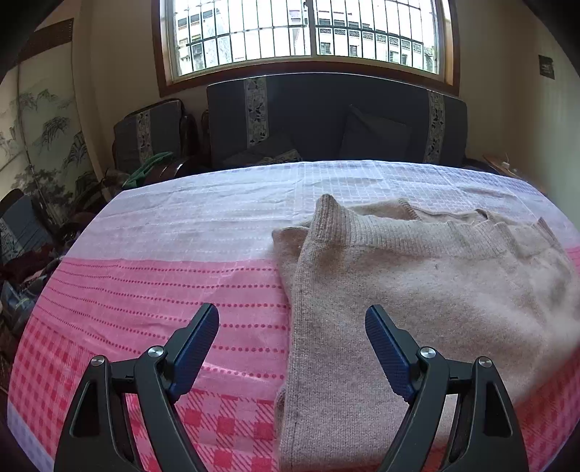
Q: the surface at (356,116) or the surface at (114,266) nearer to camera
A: the surface at (114,266)
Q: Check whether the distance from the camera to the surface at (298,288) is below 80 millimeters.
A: no
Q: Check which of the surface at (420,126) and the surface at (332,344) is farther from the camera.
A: the surface at (420,126)
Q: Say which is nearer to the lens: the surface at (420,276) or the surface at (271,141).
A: the surface at (420,276)
